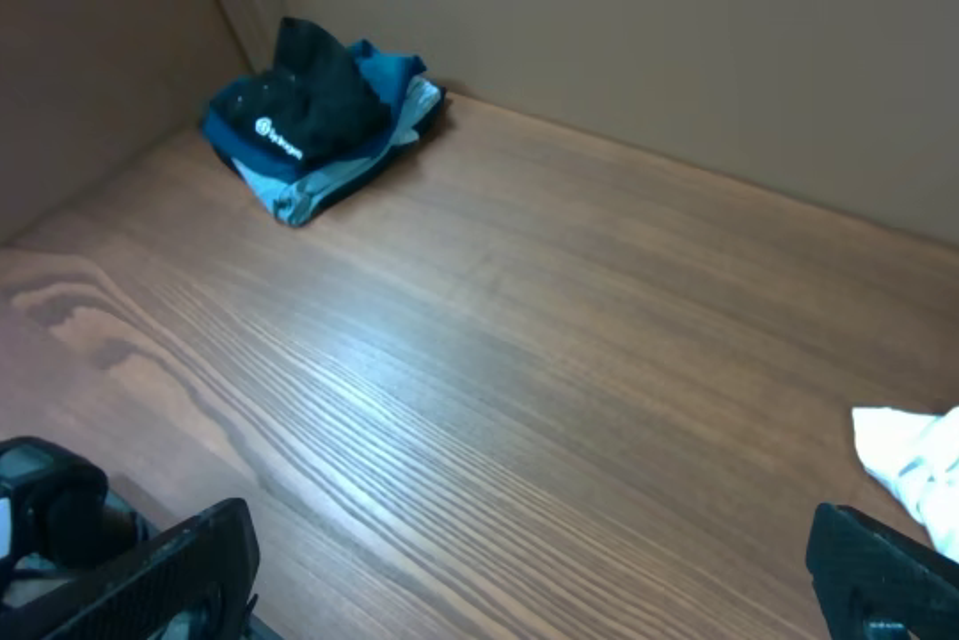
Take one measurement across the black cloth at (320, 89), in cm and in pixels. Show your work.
Physical size ~ 17.7 cm
Endpoints: (268, 152), (351, 54)
Size in pixels = sqrt((351 - 268)**2 + (152 - 54)**2) = 128 px
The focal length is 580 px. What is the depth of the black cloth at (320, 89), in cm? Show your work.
Distance from the camera = focal length * physical size / size in pixels = 580 * 17.7 / 128 = 80.2 cm
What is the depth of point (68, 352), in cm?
68.6
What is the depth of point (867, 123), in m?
0.645
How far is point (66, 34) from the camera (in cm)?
79.3
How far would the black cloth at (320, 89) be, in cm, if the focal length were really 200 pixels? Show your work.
Distance from the camera = focal length * physical size / size in pixels = 200 * 17.7 / 128 = 27.7 cm
